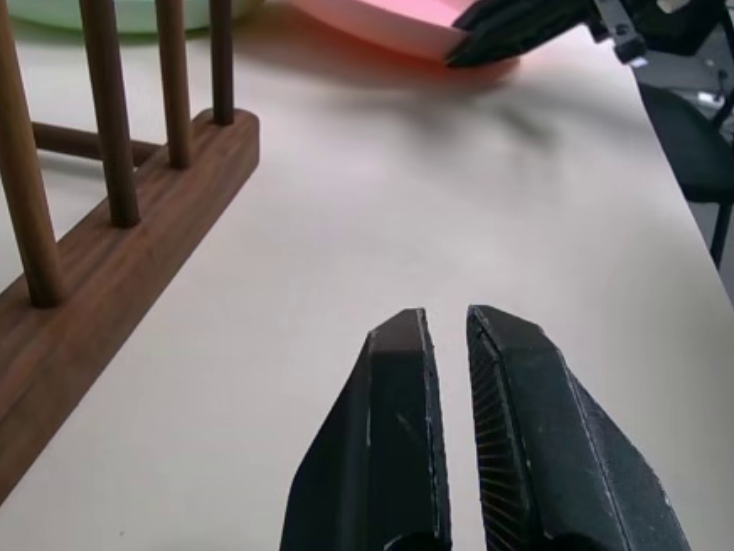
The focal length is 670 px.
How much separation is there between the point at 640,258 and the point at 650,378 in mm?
66

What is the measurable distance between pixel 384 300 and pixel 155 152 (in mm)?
98

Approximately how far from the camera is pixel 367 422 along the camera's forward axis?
7.1 centimetres

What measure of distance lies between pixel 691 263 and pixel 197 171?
0.185m

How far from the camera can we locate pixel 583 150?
1.038 ft

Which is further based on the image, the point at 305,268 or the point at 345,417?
the point at 305,268

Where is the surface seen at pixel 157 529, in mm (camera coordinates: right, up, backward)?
(-44, -54, -141)

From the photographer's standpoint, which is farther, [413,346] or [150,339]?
[150,339]

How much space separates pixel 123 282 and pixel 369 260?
0.080 metres

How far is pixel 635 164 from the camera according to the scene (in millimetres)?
311

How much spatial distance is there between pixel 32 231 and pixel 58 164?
11.1cm

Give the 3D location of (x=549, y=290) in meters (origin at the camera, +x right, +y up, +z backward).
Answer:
(0.062, -0.005, -0.225)

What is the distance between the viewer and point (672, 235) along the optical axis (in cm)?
26.4

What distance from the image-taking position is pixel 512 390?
74 mm

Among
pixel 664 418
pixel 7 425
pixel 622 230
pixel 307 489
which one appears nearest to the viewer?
pixel 307 489

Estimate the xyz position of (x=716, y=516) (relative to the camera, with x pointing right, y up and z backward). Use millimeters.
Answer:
(86, -59, -161)

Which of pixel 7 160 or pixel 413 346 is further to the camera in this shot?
pixel 7 160

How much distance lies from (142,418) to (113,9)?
101 mm

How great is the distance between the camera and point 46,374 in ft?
0.498

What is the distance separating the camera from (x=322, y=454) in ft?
0.231

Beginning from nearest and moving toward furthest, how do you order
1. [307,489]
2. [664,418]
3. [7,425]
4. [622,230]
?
[307,489]
[7,425]
[664,418]
[622,230]

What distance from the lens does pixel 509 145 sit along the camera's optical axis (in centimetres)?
31.1

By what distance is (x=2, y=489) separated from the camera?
0.140 m
